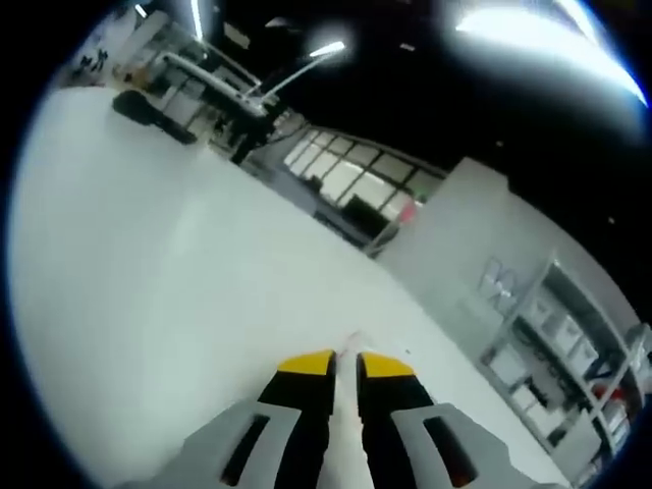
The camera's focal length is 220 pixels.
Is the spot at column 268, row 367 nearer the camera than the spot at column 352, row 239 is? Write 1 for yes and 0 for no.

1

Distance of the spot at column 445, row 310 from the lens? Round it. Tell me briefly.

201 centimetres or so.

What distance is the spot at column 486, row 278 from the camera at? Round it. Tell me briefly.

About 187 centimetres from the camera.

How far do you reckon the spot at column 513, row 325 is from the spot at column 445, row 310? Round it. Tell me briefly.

Roughly 78 centimetres in a straight line.

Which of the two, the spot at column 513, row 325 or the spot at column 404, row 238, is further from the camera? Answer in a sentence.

The spot at column 404, row 238 is deeper.

